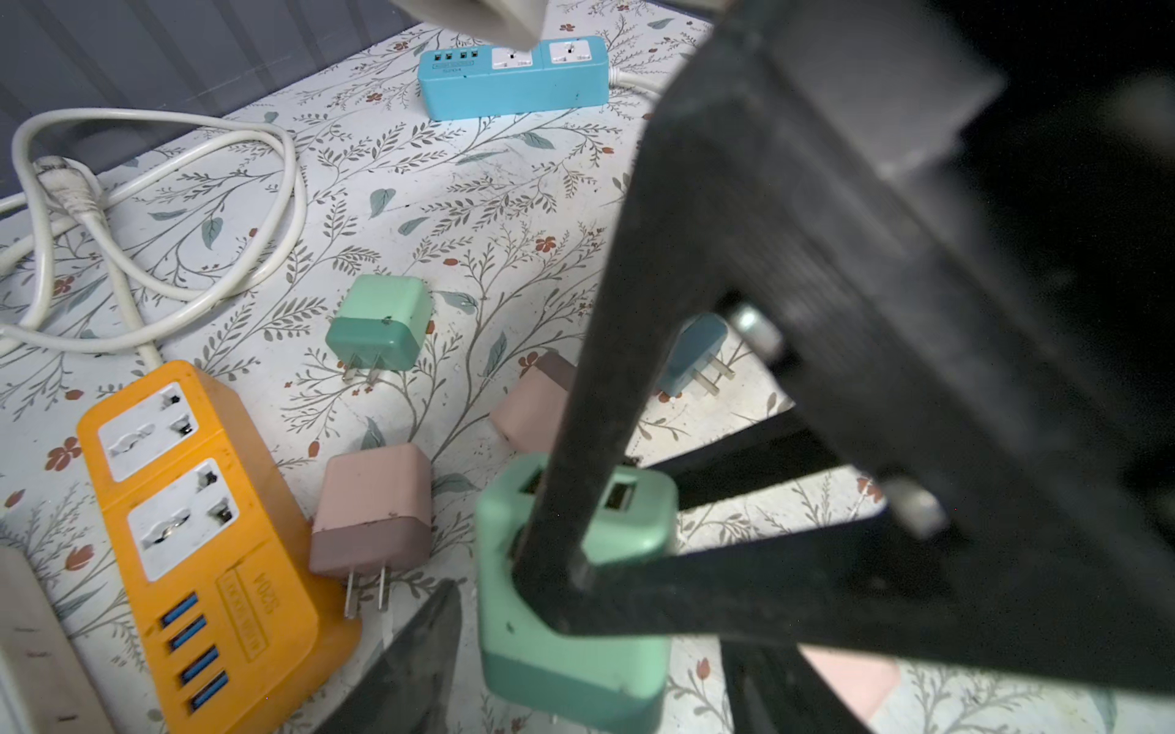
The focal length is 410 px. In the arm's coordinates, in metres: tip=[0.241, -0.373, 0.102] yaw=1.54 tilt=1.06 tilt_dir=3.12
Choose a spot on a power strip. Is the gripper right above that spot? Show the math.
Power strip: pixel (246, 633)
Where the gripper would land: (587, 599)
Error right in the image ≈ -0.122 m
Error up in the image ≈ -0.004 m
Image right, in the arm's axes = (cos(yaw), sin(yaw)) = (cos(1.54), sin(1.54)) = (0.031, 1.000)
Image up, in the arm's axes = (-sin(yaw), cos(yaw)) = (-1.000, 0.031)
Move = error right * image right + error up * image up = -0.122 * (0.031, 1.000) + (-0.004) * (-1.000, 0.031) = (0.000, -0.122) m
Goal = tip + move = (0.241, -0.373) + (0.000, -0.122) = (0.241, -0.495) m
Length of the move = sqrt(0.000^2 + (-0.122)^2) = 0.122 m
Lined up (within 0.02 m)? 0.122 >= 0.02, so no
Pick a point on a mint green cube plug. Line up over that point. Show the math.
Mint green cube plug: pixel (385, 312)
Where the gripper would land: (587, 599)
Error right in the image ≈ -0.108 m
Error up in the image ≈ 0.135 m
Image right, in the arm's axes = (cos(yaw), sin(yaw)) = (cos(1.54), sin(1.54)) = (0.031, 1.000)
Image up, in the arm's axes = (-sin(yaw), cos(yaw)) = (-1.000, 0.031)
Move = error right * image right + error up * image up = -0.108 * (0.031, 1.000) + 0.135 * (-1.000, 0.031) = (-0.138, -0.104) m
Goal = tip + move = (0.241, -0.373) + (-0.138, -0.104) = (0.103, -0.477) m
Length of the move = sqrt((-0.138)^2 + (-0.104)^2) = 0.173 m
Lined up already (within 0.02 m)? 0.173 >= 0.02, so no
